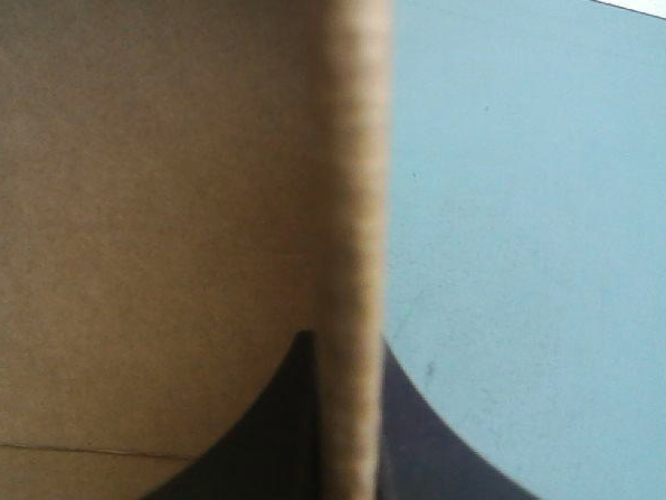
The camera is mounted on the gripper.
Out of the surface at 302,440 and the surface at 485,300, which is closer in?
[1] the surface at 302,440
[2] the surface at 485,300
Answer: 1
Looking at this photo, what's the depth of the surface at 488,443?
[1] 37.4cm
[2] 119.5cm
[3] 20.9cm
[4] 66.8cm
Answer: 1
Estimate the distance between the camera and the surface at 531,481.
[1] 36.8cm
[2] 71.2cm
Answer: 1
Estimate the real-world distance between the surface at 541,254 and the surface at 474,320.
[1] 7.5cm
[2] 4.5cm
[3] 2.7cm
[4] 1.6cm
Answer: 1
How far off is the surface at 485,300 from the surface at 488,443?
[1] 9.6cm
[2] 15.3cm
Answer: 1
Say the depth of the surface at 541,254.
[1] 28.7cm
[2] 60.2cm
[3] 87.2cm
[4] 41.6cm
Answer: 4
